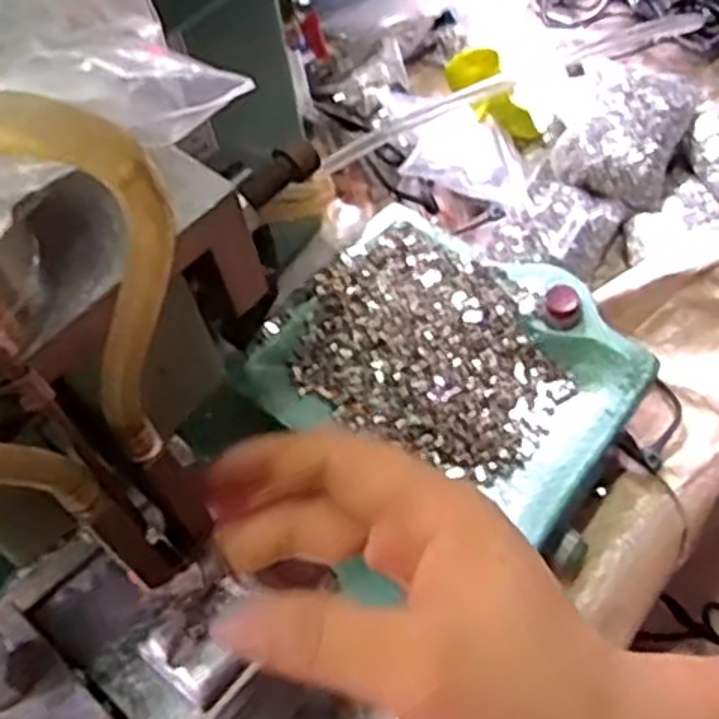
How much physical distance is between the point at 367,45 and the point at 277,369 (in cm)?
30.7

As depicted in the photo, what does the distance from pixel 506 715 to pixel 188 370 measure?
0.124 metres

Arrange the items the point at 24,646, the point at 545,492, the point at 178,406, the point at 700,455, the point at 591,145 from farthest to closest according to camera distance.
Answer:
the point at 591,145
the point at 700,455
the point at 545,492
the point at 24,646
the point at 178,406

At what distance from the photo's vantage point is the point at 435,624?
250mm

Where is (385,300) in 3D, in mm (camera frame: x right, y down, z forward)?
(16, -34, 494)

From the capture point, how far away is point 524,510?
0.439 meters

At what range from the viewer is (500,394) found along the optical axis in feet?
1.539

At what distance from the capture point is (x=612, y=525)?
49.1cm

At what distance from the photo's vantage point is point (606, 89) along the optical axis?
0.599 m

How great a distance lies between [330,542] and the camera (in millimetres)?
284

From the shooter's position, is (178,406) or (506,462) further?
(506,462)

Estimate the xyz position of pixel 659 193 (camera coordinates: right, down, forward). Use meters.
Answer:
(0.205, -0.112, 0.571)

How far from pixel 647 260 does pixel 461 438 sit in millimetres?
199

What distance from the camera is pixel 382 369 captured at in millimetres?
480

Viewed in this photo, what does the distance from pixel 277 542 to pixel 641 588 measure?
0.888ft

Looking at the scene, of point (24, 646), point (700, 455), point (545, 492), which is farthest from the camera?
point (700, 455)

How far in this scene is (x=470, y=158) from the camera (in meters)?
0.612

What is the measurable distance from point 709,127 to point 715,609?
36.0 cm

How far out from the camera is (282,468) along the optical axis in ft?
0.918

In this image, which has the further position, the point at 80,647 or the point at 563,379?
the point at 563,379

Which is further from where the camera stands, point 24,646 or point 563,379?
point 563,379

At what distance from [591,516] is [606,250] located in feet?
0.586

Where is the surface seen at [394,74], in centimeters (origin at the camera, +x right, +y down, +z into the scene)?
(2.6, -21.4, 63.8)
